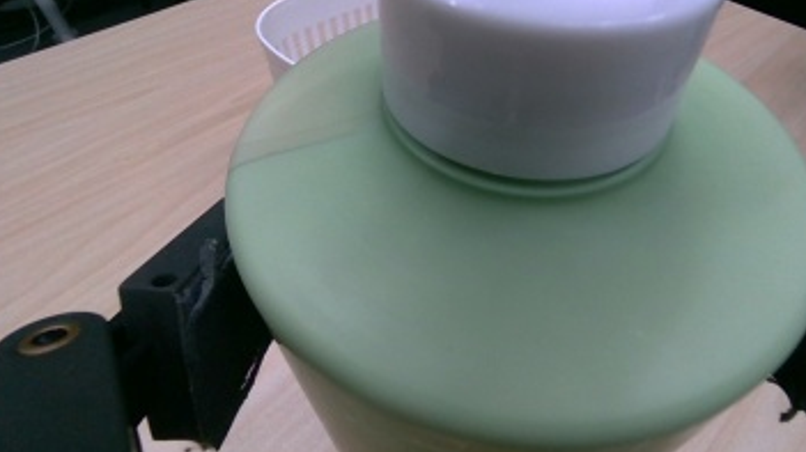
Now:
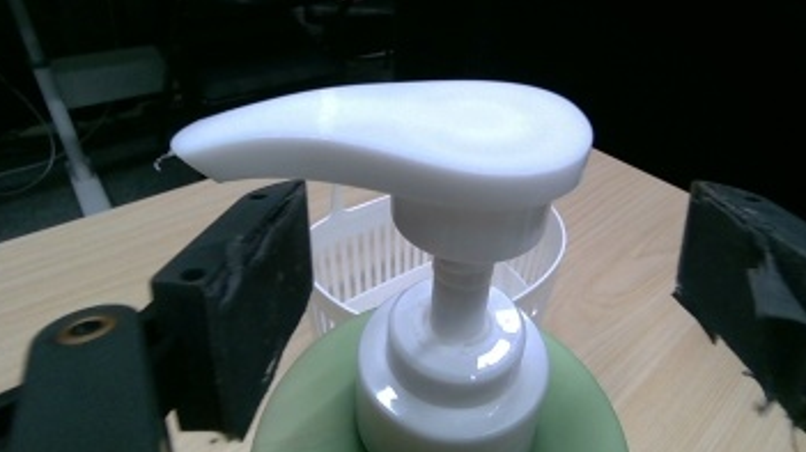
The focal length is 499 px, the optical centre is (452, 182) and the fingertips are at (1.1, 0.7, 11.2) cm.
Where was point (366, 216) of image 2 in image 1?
out of view
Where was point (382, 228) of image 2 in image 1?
[357, 11]
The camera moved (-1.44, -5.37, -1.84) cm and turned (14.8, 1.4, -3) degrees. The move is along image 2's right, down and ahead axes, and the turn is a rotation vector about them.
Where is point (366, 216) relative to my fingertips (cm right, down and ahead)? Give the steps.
Match in image 1: out of view, so can't triangulate
Depth by eye ≈ 30.8 cm
Right of the camera = (x − centre x) × depth ÷ focal length = (366 − 452) × 30.8 ÷ 499 = -5.3 cm
Down from the camera = (y − centre y) × depth ÷ focal length = (216 − 182) × 30.8 ÷ 499 = 2.1 cm
From the fingertips = (right, down, depth) − fingertips = (-5.3, 2.1, 30.8) − (1.1, 0.7, 11.2) = (-6.4, 1.4, 19.6) cm
Between the fingers? no
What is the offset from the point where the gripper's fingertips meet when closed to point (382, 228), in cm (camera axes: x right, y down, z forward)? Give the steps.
Match in image 1: (357, 11)
Lens distortion: small
Without the rotation = (357, 11) rotated by (-14.8, -1.4, 3) degrees = (355, 141)
Shift in y = 141 − 228 = -87 px
Pixels from centre = 141 − 182 = -41 px
Depth = (focal length × move down − pixels from centre × move ahead) ÷ shift = (499 × (-5.37) − (-41) × (-1.84)) ÷ (-87) = (-2679.63 − 75.44) ÷ (-87) = -2755.07 ÷ (-87) = 31.7 cm
Right of the camera = (x − centre x) × depth ÷ focal length = (382 − 452) × 31.7 ÷ 499 = -4.4 cm
Down from the camera = (y − centre y) × depth ÷ focal length = (228 − 182) × 31.7 ÷ 499 = 2.9 cm
From the fingertips = (right, down, depth) − fingertips = (-4.4, 2.9, 31.7) − (1.1, 0.7, 11.2) = (-5.5, 2.2, 20.5) cm
Between the fingers? no
